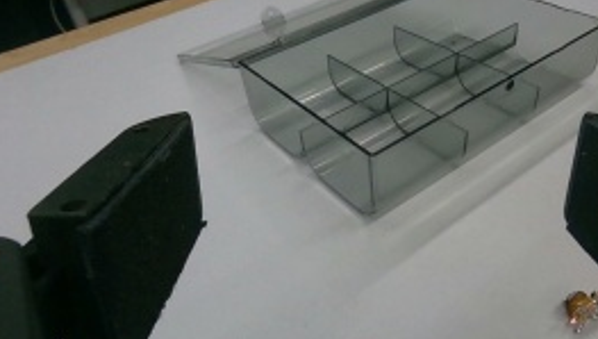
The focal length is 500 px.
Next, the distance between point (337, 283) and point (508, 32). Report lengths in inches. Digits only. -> 8.5
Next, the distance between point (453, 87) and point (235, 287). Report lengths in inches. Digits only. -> 7.3
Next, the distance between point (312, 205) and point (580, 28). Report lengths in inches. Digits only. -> 7.8
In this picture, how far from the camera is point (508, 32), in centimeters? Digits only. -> 32.2
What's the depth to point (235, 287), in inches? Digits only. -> 8.9
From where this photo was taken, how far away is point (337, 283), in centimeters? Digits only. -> 21.7
